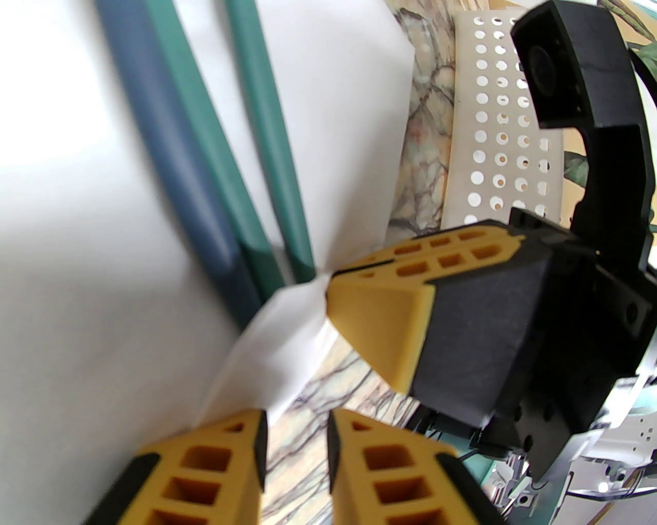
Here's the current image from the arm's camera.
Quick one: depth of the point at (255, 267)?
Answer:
approx. 8.2 centimetres
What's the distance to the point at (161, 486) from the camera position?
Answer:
approx. 5.0 centimetres
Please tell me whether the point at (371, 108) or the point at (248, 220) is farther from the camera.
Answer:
the point at (371, 108)
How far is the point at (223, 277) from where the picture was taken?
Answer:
approx. 7.4 centimetres
